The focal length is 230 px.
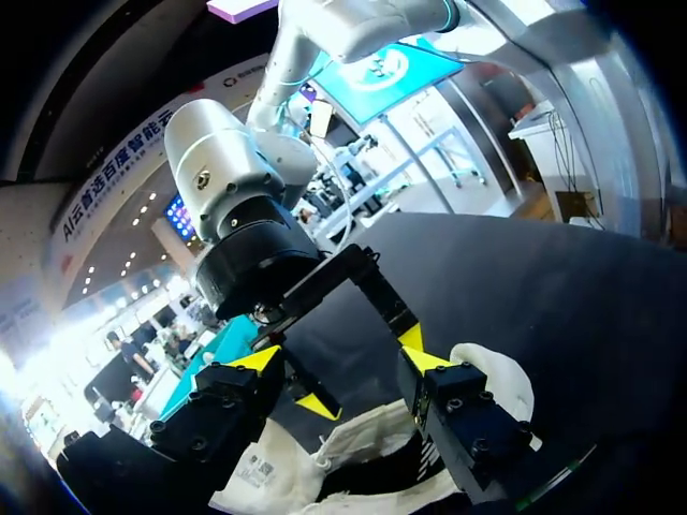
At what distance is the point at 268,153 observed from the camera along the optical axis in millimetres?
247

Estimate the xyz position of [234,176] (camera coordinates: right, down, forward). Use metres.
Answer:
(-0.086, -0.069, 0.158)

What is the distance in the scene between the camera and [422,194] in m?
3.29

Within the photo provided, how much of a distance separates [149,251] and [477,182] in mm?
7698

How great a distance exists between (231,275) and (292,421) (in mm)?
334

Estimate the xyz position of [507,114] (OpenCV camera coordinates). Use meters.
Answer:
(1.334, -1.199, 1.164)

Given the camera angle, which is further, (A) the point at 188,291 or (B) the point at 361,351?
(A) the point at 188,291

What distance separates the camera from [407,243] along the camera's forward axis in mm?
580

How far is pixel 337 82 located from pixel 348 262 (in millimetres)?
1518

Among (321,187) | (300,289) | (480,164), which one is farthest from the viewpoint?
(321,187)

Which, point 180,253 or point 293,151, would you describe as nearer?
point 293,151

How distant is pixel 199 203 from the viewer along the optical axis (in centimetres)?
15.6

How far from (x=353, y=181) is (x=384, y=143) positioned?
111.2cm

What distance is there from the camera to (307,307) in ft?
0.56

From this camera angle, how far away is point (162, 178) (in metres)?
5.18

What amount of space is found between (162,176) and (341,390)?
316.69 inches

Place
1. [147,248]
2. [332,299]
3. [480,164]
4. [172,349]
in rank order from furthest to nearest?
[147,248] → [172,349] → [480,164] → [332,299]

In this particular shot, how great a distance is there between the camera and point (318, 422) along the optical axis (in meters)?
0.28

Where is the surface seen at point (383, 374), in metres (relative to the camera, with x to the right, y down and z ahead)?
(0.058, 0.155, 0.283)

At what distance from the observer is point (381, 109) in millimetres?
1198

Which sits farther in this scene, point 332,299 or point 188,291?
point 188,291

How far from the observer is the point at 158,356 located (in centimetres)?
372.0

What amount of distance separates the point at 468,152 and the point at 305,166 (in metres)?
2.51
